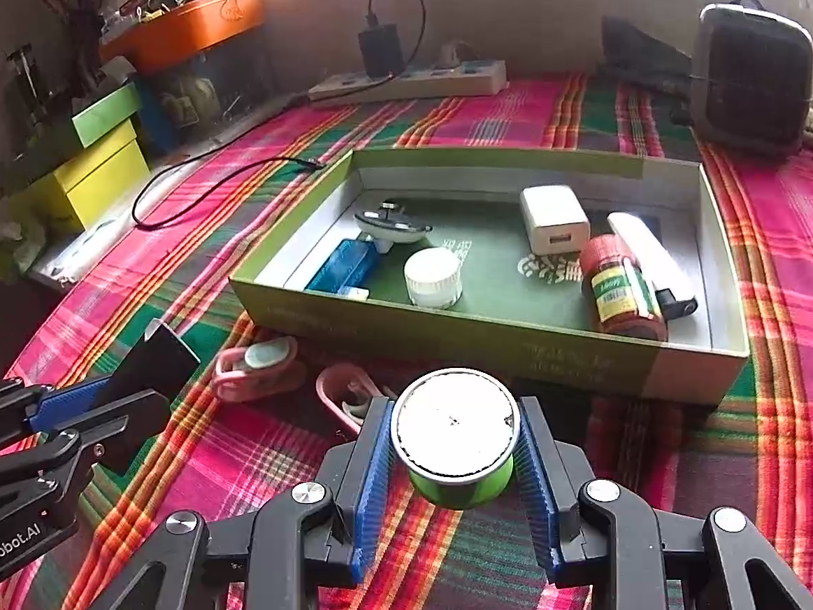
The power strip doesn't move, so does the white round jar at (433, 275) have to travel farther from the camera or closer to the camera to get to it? farther
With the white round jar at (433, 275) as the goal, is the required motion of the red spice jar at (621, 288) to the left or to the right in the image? left
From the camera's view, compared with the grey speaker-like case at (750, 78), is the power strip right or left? left
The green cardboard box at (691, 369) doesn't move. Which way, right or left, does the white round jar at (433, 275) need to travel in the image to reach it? right
